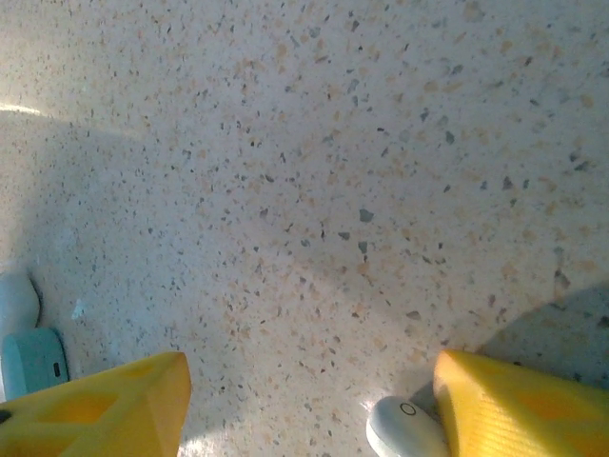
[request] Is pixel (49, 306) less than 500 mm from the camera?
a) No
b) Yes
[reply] b)
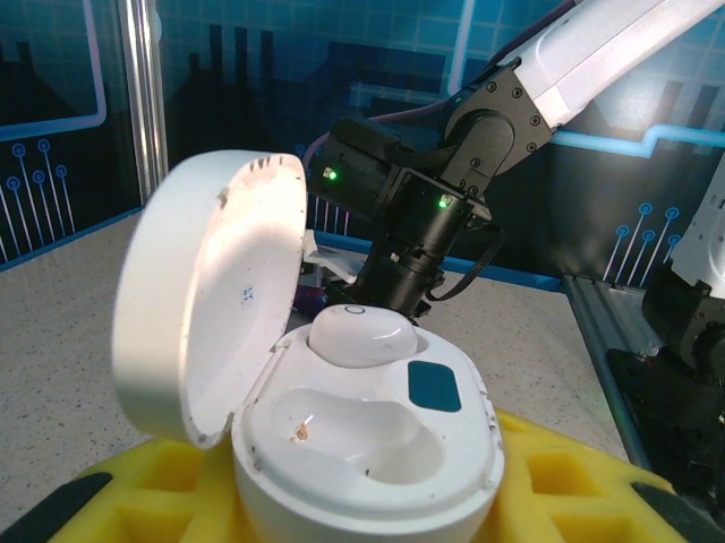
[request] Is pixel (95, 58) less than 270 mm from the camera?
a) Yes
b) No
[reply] b)
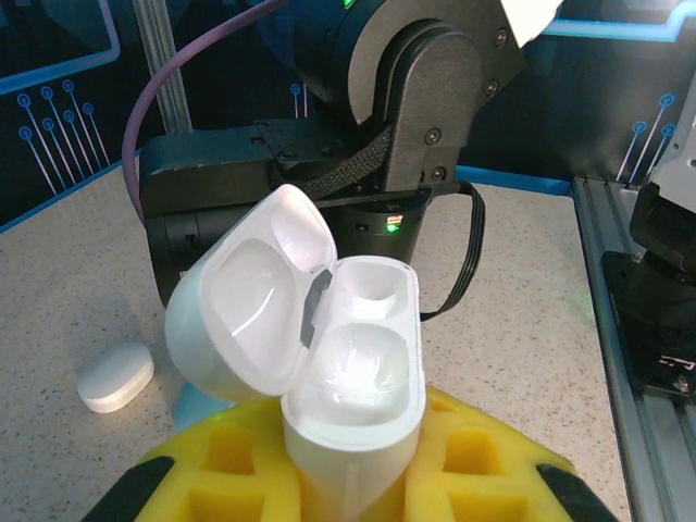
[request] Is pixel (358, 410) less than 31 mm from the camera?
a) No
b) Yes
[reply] a)
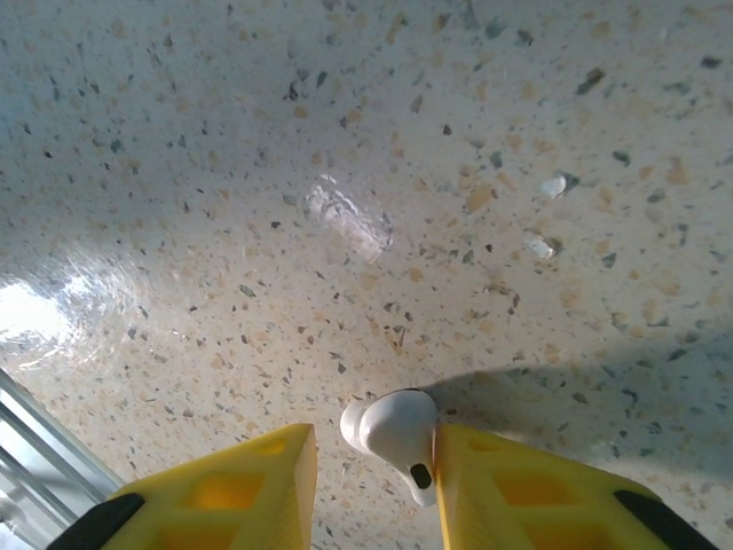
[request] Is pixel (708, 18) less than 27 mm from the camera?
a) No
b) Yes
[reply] a)
